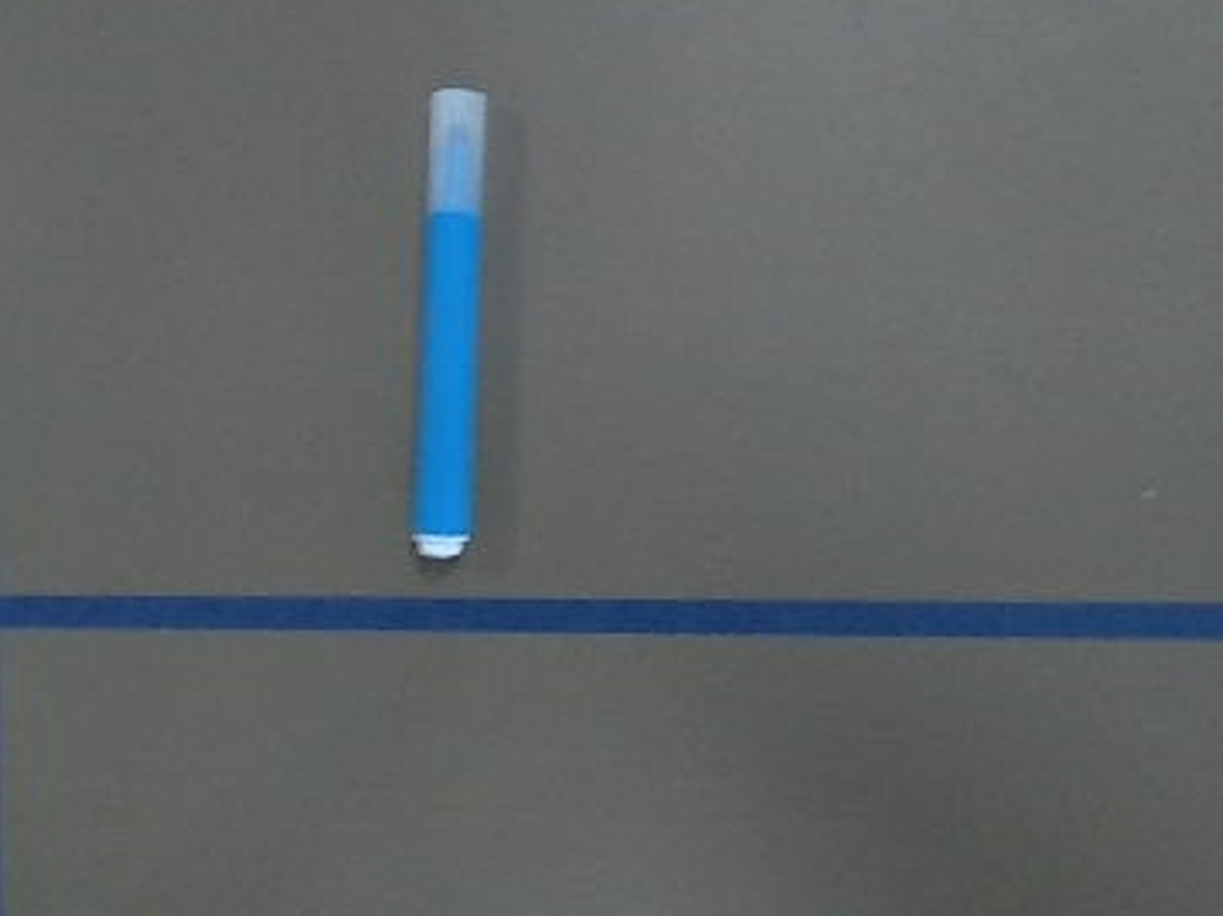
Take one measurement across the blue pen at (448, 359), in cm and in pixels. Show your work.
Actual span ~ 13.1 cm
Endpoints: (441, 557), (459, 91)
Apparent span = sqrt((459 - 441)**2 + (557 - 91)**2) = 466 px
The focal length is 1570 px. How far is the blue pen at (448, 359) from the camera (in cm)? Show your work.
Depth = focal length * actual span / apparent span = 1570 * 13.1 / 466 = 44.1 cm
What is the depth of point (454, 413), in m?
0.44
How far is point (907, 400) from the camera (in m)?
0.43
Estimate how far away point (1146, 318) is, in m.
0.42
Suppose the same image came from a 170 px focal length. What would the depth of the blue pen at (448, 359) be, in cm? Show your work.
Depth = focal length * actual span / apparent span = 170 * 13.1 / 466 = 4.8 cm
